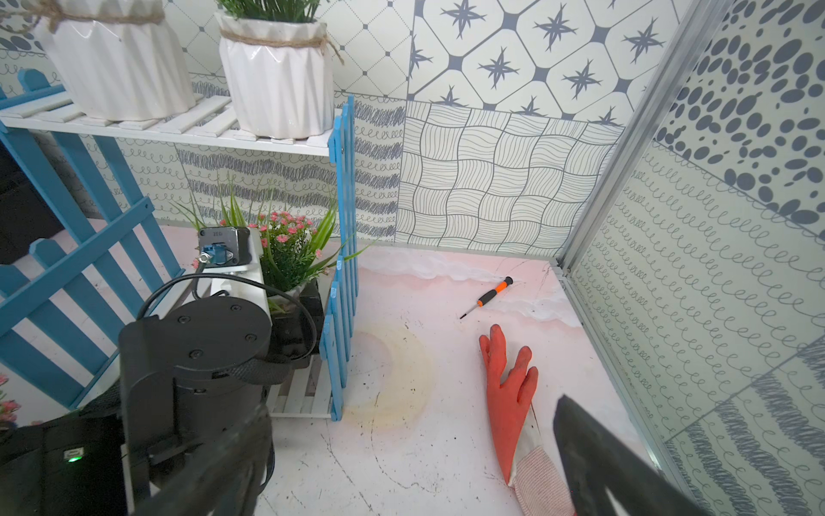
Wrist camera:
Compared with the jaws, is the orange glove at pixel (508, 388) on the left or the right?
Right.
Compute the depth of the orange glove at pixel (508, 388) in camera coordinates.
37.6 cm.
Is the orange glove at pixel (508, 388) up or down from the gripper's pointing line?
Down.
